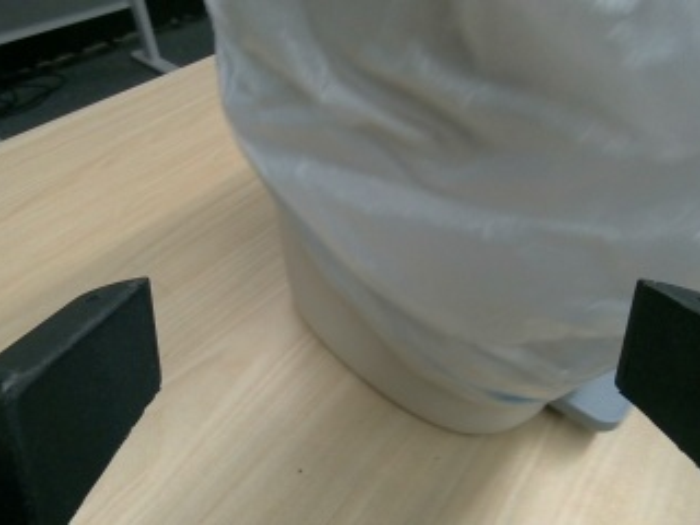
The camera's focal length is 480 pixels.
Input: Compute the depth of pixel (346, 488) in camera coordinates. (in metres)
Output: Somewhere near 0.24 metres.
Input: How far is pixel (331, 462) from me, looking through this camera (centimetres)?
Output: I'd say 25 centimetres.
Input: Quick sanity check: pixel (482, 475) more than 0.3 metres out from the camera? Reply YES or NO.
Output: NO
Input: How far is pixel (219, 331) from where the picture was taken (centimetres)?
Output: It's about 30 centimetres away.
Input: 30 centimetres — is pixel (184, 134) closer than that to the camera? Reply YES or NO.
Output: NO
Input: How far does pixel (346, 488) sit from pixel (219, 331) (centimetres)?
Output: I'd say 12 centimetres.
